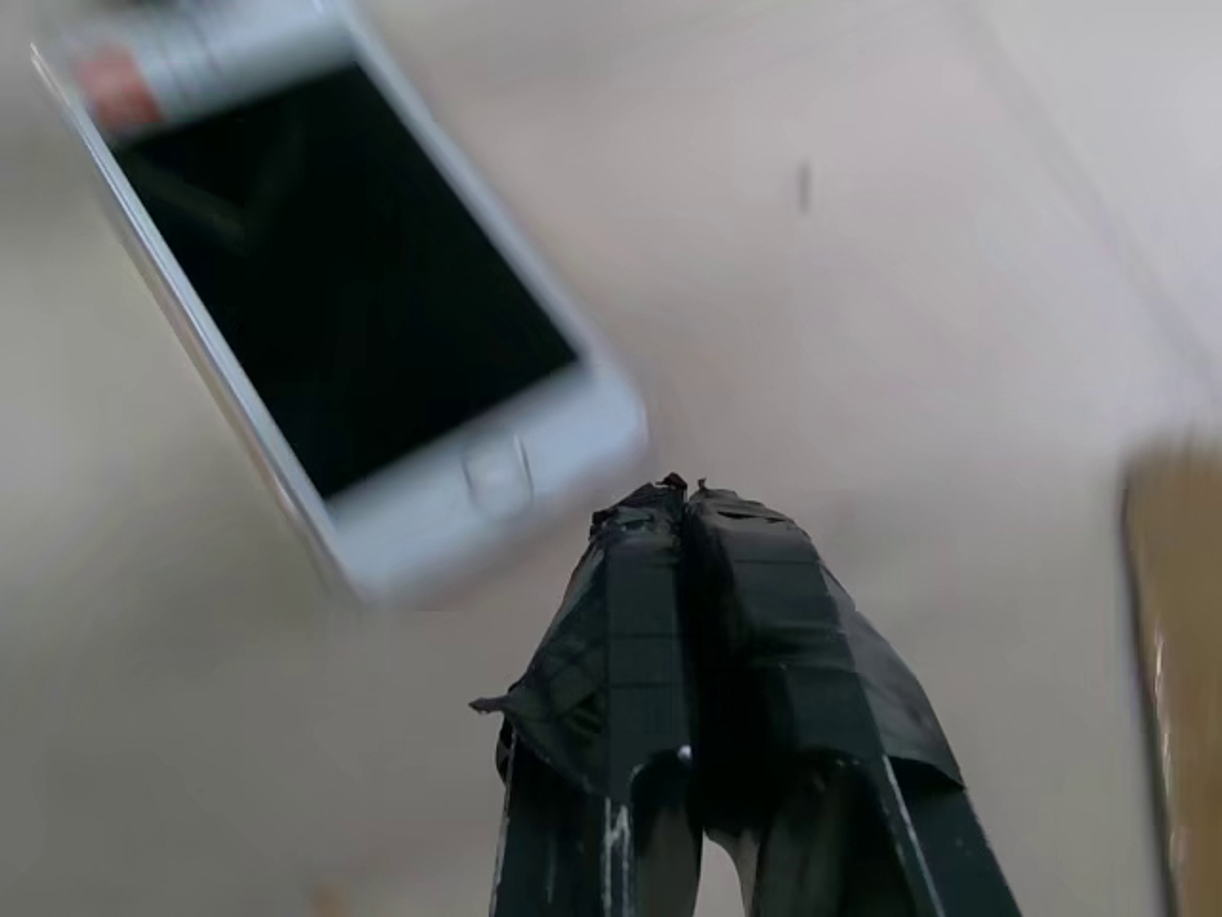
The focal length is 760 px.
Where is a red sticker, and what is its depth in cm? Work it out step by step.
Position in the image: (111, 85)
Edge pixels: (90, 104), (142, 79)
Apparent size = √((142 − 90)² + (104 − 79)²) = 58 px
Actual size ≈ 1.0 cm
Depth = focal length × actual size / apparent size = 760 × 1.0 / 58 = 13.1 cm
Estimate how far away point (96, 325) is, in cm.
12.8
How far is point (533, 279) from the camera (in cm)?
14.4
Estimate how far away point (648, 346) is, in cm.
14.4
